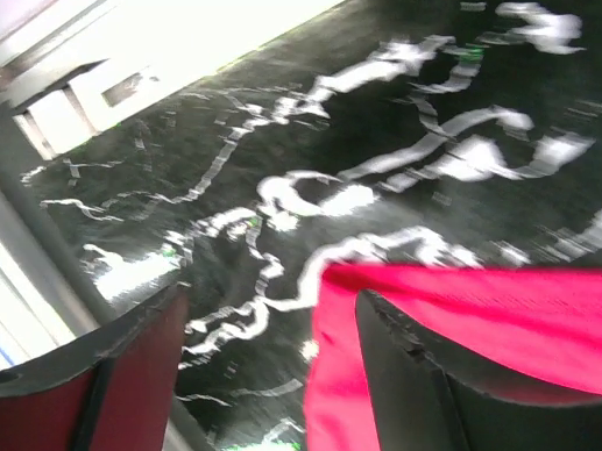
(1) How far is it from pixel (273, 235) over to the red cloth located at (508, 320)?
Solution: The 3D distance between pixel (273, 235) and the red cloth located at (508, 320) comes to 11.2 cm.
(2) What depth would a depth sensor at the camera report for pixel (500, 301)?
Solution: The distance from the camera to pixel (500, 301) comes out to 20.3 cm.
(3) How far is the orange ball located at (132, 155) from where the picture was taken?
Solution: There isn't an orange ball in this view.
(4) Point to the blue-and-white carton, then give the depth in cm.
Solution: This image doesn't seem to have a blue-and-white carton in it.
